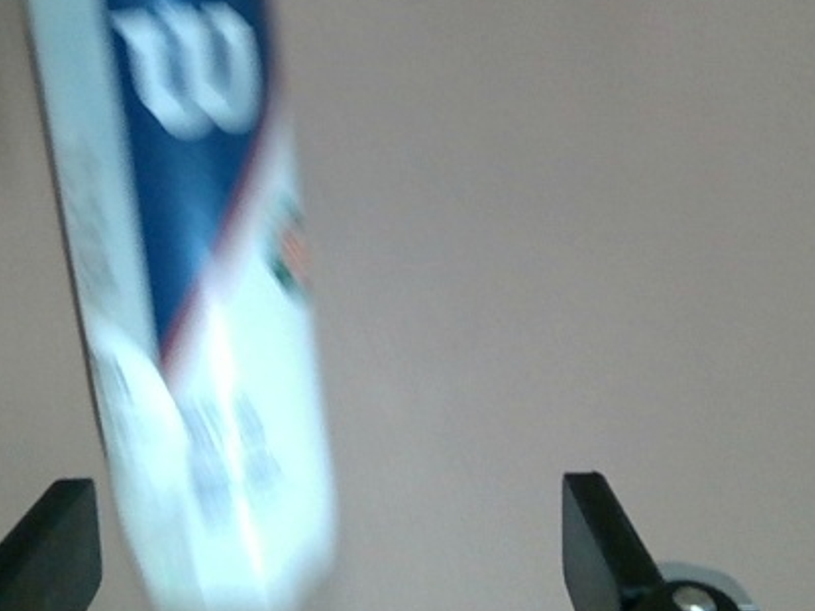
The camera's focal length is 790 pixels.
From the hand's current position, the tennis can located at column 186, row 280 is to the left.
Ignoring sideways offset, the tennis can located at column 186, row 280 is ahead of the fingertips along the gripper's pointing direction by 8.2 cm.
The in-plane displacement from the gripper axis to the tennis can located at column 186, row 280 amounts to 4.9 cm left and 2.6 cm up.
